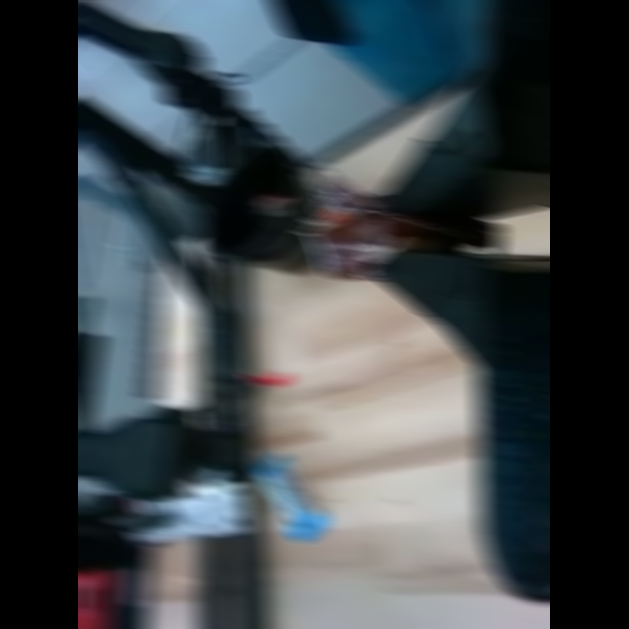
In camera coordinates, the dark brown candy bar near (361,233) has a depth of 99 mm.
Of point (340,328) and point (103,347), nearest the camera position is point (340,328).
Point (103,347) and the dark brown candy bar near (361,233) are 2577 mm apart.
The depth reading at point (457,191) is 67 mm.
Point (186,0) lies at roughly 3136 mm from the camera.
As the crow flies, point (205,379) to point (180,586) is 243 mm.
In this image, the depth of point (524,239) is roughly 406 mm.
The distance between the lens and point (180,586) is 535 mm.
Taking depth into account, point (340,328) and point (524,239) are 218 mm apart.
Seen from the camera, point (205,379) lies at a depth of 582 mm.
